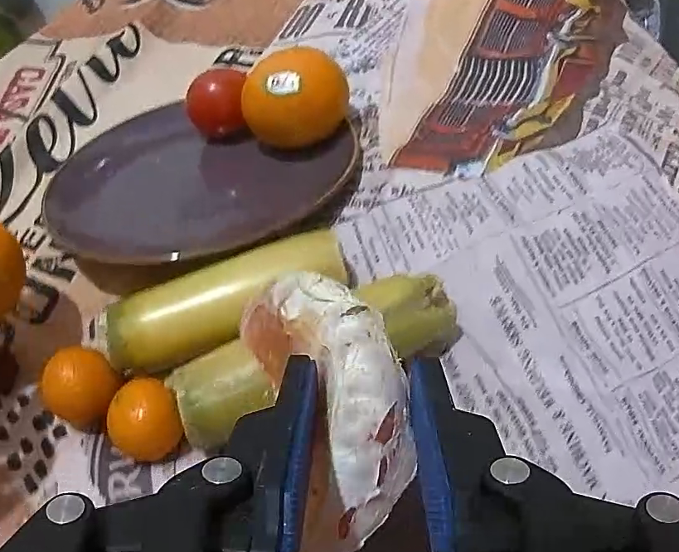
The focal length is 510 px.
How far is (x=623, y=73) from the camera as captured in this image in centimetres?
30.7

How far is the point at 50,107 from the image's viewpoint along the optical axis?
0.371 metres

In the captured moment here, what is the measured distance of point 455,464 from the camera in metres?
0.082

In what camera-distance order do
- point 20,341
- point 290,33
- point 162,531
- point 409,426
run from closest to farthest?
1. point 162,531
2. point 409,426
3. point 20,341
4. point 290,33

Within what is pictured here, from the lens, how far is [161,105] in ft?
1.182

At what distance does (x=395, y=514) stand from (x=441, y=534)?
4.22 inches

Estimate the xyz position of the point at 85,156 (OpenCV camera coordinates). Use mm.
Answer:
(-176, -80, 317)

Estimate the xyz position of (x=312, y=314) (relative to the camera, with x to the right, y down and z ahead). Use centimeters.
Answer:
(-0.7, 1.0, 12.7)

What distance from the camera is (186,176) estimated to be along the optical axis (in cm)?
31.3

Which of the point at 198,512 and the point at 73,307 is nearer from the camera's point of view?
the point at 198,512

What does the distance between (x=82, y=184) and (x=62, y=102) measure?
14.0 centimetres

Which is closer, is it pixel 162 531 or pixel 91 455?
pixel 162 531

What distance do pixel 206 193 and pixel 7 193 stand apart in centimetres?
18.9

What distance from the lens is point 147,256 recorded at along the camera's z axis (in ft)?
0.754

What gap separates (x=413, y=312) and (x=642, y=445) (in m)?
0.105

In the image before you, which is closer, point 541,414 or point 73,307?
point 541,414

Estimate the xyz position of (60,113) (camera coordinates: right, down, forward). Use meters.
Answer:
(-0.239, -0.135, 0.375)

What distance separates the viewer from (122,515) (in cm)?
7.1

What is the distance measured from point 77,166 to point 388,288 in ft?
0.779

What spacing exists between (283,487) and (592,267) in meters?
0.188

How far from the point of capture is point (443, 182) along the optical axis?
26.6 cm

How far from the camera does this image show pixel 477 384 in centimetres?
19.4

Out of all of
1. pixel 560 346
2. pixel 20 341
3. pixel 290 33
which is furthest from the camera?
pixel 290 33
